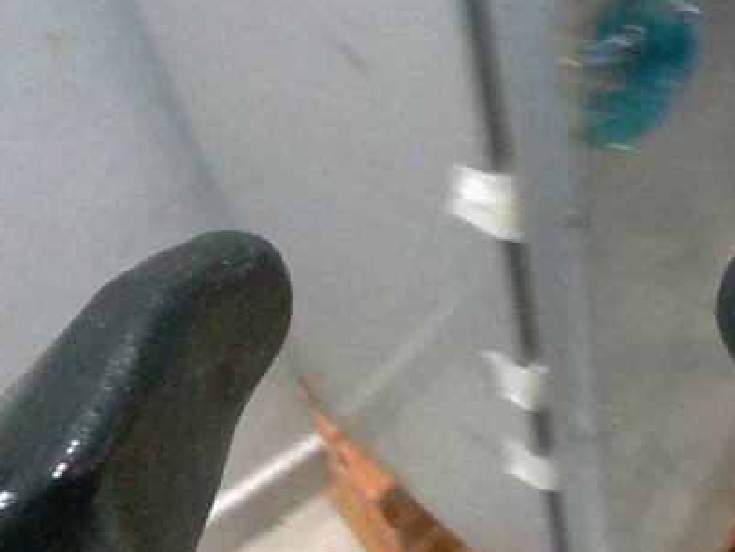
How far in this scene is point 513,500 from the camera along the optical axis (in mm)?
489

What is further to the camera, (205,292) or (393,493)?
(393,493)

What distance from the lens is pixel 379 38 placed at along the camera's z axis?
1.006 ft

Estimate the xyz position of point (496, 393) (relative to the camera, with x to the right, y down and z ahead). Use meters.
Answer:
(0.073, 0.066, 0.414)

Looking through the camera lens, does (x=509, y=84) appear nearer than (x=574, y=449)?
Yes

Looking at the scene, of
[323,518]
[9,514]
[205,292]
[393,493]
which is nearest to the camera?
[9,514]

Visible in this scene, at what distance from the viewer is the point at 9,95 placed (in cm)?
67.3

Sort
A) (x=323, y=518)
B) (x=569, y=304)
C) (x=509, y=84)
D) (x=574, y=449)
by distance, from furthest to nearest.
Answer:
(x=323, y=518) > (x=574, y=449) > (x=569, y=304) > (x=509, y=84)

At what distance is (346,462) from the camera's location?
32.38 inches

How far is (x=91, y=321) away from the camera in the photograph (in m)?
0.07

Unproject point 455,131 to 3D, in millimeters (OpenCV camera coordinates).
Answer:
(36, -60, 300)

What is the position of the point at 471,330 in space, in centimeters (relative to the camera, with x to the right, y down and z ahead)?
(5.5, 2.9, 39.2)

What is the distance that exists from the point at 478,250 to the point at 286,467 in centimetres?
74.6

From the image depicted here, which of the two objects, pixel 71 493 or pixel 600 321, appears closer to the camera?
pixel 71 493

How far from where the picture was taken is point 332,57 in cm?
35.1

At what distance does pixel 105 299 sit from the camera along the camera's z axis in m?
0.08

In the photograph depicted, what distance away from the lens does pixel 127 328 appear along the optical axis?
2.83 inches

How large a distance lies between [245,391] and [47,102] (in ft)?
2.21

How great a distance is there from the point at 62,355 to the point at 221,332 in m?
0.02

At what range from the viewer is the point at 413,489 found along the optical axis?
694 mm

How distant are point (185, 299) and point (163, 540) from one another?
0.02 metres

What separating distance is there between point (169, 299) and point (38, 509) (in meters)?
0.02
